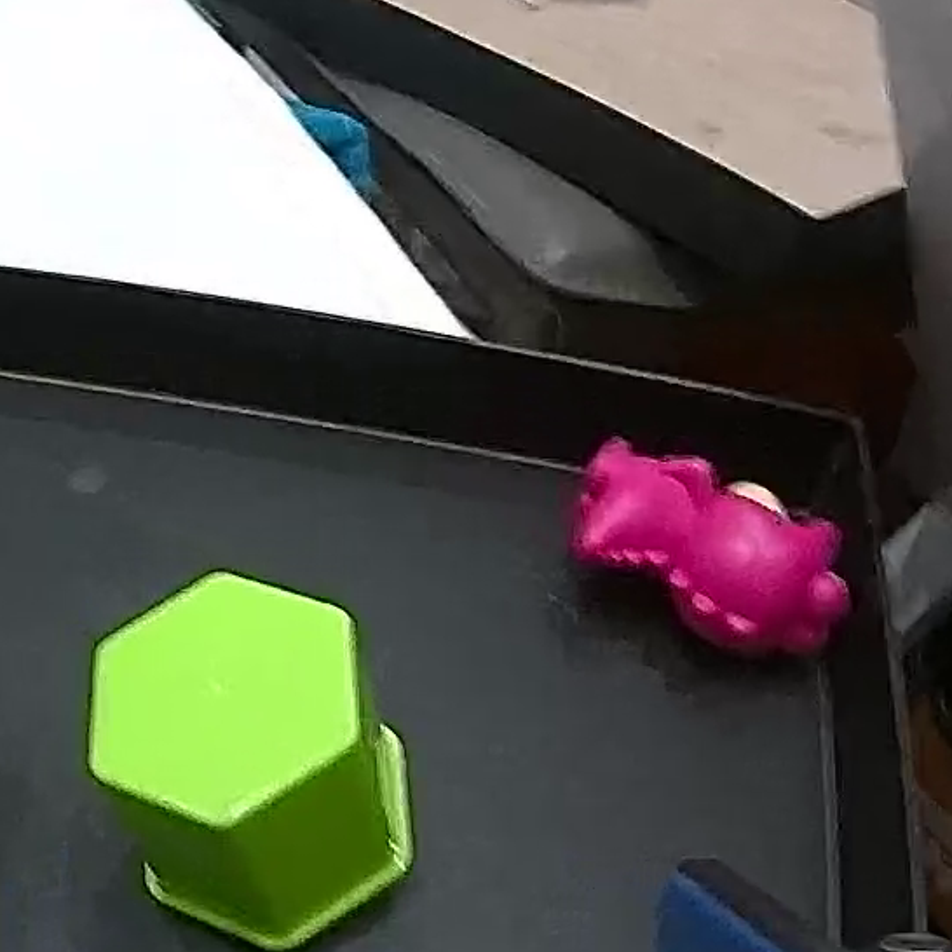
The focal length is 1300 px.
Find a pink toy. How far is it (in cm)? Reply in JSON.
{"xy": [748, 571], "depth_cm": 27.5}
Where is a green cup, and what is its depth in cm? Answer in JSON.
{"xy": [255, 776], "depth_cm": 20.9}
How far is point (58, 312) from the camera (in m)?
0.326
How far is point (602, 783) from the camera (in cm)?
27.2
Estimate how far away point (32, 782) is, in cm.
26.3
